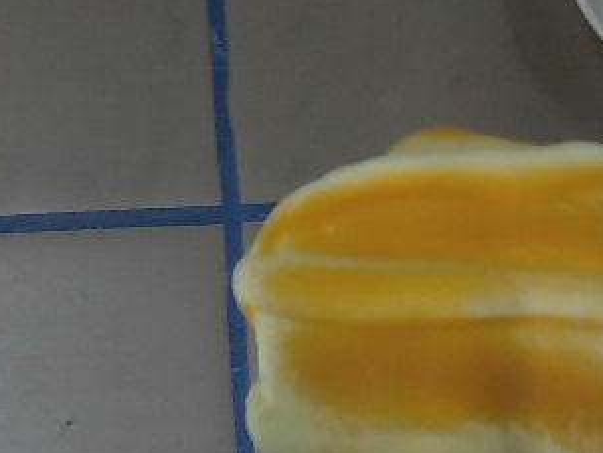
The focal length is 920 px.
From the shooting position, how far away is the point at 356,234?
0.124m

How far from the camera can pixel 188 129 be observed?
0.488 metres

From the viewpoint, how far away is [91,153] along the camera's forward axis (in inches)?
19.26

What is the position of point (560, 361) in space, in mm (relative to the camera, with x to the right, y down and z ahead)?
(34, 18, 118)

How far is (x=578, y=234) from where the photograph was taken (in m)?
0.123

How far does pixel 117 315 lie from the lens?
1.629 ft

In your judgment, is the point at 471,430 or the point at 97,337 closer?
the point at 471,430

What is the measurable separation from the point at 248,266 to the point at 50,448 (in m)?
0.409

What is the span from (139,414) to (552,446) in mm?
409

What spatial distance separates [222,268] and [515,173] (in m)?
0.374

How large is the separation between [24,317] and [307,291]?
0.405 meters

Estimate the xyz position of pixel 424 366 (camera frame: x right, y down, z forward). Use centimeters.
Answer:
(1.6, 1.8, 11.6)

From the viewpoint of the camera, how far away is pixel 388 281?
0.391 ft

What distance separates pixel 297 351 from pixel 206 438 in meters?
0.397

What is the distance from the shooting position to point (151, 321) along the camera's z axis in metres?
0.497

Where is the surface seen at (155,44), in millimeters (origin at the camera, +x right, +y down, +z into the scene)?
(-75, -94, 484)

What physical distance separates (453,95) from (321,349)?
1.256ft

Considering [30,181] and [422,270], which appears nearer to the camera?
[422,270]

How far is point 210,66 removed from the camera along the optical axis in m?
0.484

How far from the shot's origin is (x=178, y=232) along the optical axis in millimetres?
492

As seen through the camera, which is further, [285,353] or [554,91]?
[554,91]
